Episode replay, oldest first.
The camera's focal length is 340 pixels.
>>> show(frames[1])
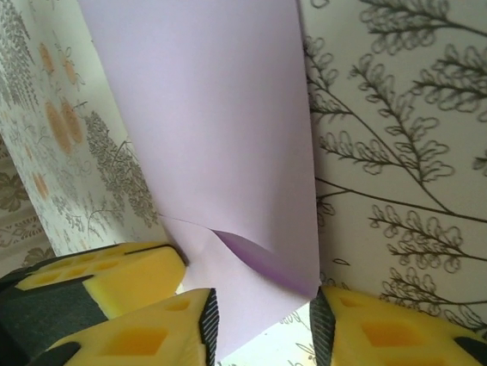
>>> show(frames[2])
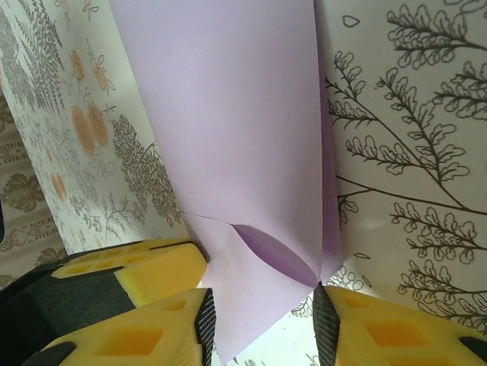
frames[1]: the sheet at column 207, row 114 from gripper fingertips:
2.3 in
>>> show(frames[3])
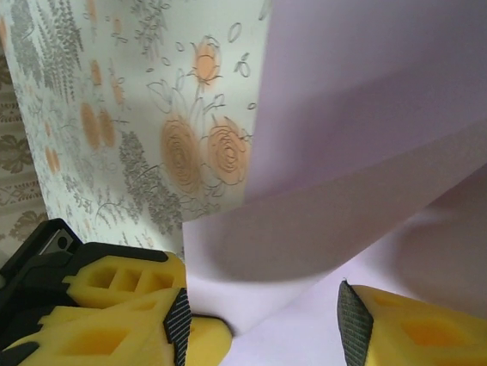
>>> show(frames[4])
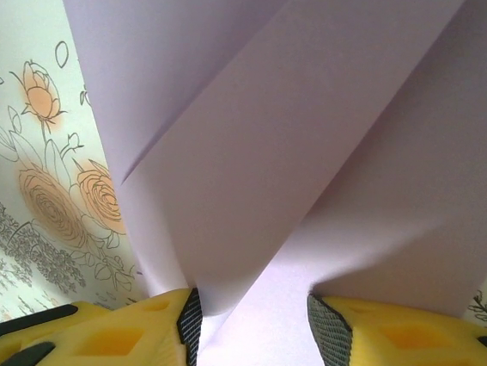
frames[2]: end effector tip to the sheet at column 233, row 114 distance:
2.3 in
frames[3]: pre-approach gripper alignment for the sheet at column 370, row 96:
right by 1.1 in; up by 2.1 in
